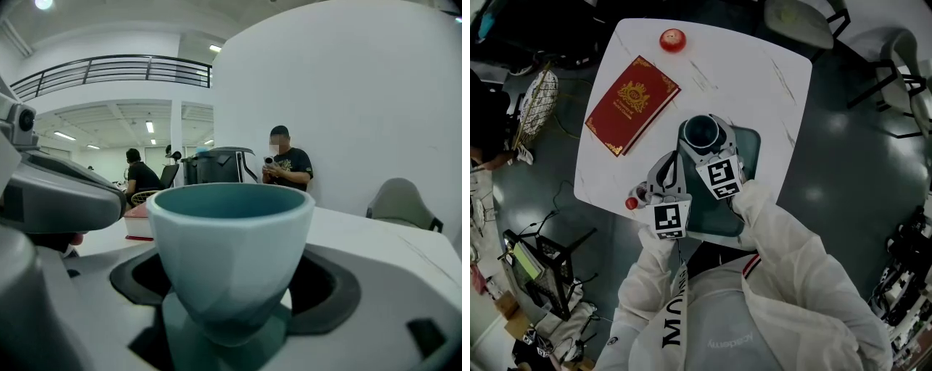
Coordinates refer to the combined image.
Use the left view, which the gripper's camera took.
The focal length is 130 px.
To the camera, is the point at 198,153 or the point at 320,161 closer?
the point at 320,161

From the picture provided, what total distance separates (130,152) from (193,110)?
2.263m

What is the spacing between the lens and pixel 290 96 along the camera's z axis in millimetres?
1083

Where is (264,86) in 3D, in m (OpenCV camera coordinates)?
(0.436, -1.251, 1.334)

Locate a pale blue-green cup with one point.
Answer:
(231, 230)

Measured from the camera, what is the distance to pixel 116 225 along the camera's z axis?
26.3 cm

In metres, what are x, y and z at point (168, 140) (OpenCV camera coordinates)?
(-2.878, -2.075, 5.226)

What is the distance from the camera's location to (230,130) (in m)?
2.141

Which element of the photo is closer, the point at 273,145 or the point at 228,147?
the point at 273,145

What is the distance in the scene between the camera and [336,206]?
2.889ft

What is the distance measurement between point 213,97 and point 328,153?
9.103ft

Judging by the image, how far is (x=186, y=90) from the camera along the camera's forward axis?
7.724 ft

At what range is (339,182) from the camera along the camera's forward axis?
0.851 metres

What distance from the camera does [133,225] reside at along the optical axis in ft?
0.677

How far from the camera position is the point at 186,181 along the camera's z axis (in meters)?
2.093

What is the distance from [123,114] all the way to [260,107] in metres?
3.704

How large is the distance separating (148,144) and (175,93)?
12.040 ft

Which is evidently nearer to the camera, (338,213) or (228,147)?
(338,213)
